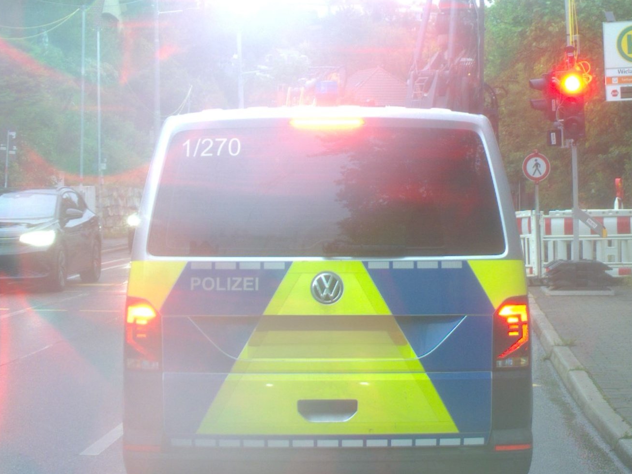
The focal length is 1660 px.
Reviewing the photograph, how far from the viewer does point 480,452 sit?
23.0 feet

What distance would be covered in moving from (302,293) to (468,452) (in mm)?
967

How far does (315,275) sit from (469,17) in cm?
5058

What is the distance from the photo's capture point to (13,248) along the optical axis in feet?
82.4

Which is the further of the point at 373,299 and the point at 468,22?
the point at 468,22

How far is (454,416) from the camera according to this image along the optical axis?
701 cm

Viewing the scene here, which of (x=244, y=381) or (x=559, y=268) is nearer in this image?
(x=244, y=381)

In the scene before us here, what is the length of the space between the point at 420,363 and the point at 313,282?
1.86ft

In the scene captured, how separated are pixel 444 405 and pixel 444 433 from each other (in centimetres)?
12

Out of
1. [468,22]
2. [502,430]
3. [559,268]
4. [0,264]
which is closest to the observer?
[502,430]

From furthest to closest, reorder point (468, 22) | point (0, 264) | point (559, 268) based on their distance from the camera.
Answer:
point (468, 22) > point (0, 264) > point (559, 268)

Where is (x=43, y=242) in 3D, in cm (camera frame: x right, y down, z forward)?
(-412, 9, 2514)

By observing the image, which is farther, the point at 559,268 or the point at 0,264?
the point at 0,264

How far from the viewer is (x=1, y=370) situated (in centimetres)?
1467

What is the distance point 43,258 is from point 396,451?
1867 centimetres

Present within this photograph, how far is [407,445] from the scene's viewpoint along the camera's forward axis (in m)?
6.99

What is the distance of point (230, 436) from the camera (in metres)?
7.03

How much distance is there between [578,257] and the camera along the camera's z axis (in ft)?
79.9

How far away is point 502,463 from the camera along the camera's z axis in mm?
6995

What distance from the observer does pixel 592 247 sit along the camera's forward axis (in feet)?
73.9

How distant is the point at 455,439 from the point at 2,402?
245 inches

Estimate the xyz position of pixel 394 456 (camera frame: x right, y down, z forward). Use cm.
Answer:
(33, 92, 701)

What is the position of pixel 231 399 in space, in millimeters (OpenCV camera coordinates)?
(-356, 681, 7000)
